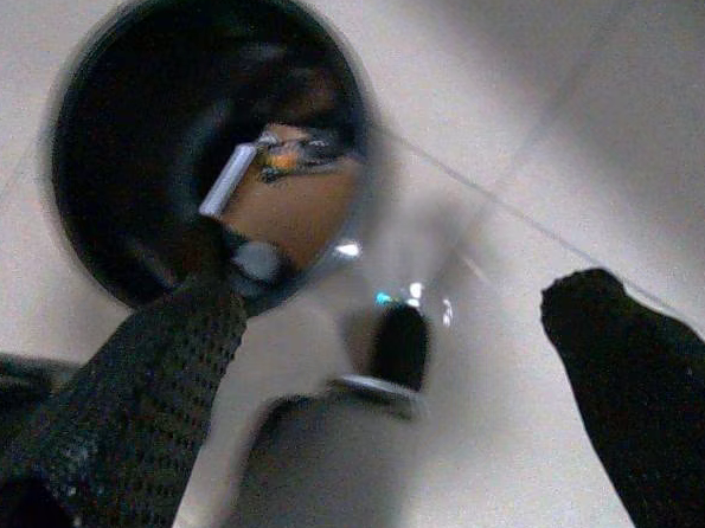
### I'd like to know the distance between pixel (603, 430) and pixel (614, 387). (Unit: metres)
0.008

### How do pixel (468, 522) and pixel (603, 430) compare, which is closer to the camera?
pixel (603, 430)

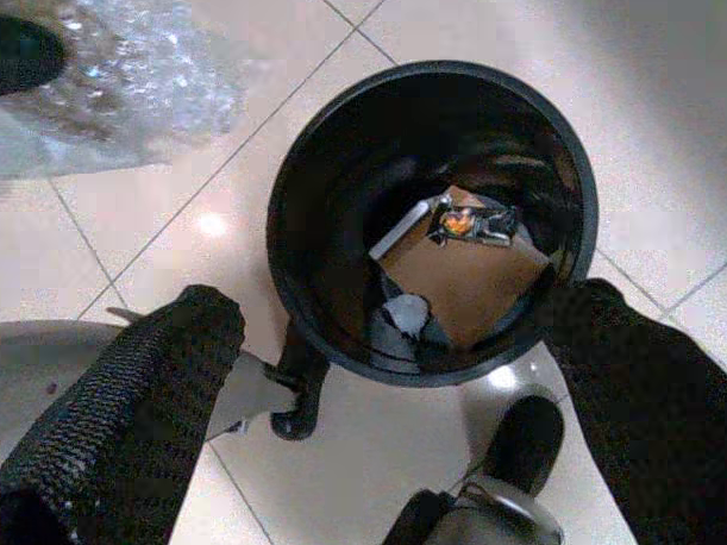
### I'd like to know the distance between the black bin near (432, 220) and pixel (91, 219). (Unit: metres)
0.581

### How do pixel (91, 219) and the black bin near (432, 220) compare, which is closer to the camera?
black bin near (432, 220)

